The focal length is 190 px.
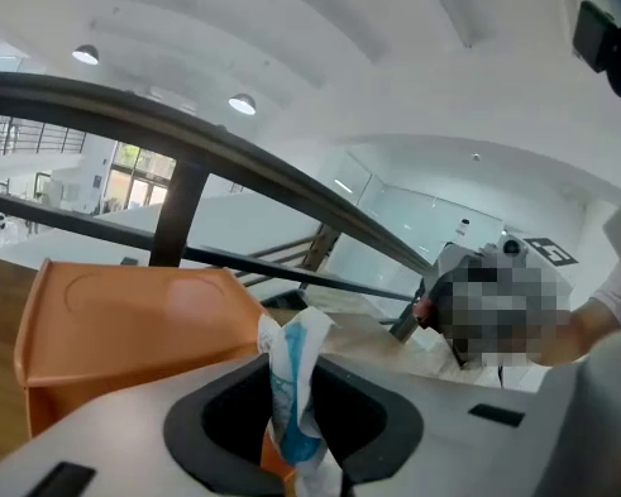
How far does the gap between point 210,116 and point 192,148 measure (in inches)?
263.98

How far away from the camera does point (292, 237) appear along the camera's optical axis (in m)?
2.426

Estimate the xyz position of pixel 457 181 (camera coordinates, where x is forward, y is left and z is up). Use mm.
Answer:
(3484, -3067, 1424)

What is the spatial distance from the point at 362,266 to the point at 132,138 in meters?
4.770

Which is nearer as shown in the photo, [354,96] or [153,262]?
[153,262]

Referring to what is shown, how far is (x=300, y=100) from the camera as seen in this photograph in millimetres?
4627

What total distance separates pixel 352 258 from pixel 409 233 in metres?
1.503

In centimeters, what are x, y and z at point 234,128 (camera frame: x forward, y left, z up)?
(532.8, 231.1, 389.7)

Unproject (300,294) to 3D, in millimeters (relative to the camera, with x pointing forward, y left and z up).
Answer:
(2700, 140, -657)

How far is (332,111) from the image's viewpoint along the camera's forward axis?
139.73 inches

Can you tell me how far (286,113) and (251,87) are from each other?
1.320m

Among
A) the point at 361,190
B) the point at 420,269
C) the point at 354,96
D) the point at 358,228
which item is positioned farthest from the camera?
the point at 361,190

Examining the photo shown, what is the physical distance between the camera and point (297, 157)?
14.255 ft

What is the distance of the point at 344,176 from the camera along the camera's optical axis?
14.705 ft

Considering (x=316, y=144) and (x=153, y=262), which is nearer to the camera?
(x=153, y=262)

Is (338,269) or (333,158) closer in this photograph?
(333,158)

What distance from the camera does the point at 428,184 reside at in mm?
4090

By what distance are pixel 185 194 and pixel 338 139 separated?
3771mm

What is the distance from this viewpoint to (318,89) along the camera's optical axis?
13.383 ft

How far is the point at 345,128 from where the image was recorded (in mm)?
3173

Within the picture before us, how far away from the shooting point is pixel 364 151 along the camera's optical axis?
4191mm

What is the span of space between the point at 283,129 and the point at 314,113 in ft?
3.930

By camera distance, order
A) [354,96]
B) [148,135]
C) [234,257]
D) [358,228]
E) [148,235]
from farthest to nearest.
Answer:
[354,96], [358,228], [234,257], [148,235], [148,135]
